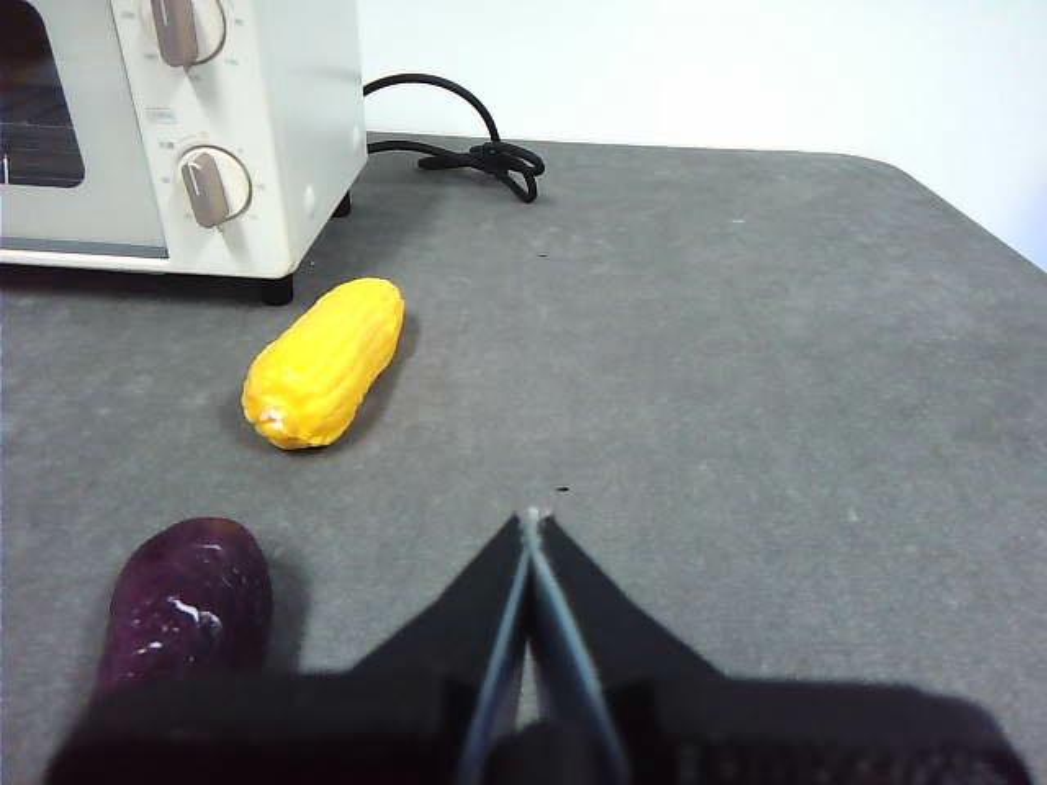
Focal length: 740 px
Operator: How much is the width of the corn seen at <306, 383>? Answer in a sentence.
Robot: The true width of the corn seen at <306, 383> is 4.5 cm.
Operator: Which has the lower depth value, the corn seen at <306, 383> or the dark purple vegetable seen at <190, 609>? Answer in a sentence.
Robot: Comparing how far the corn seen at <306, 383> and the dark purple vegetable seen at <190, 609> are from the camera, the nearer is the dark purple vegetable.
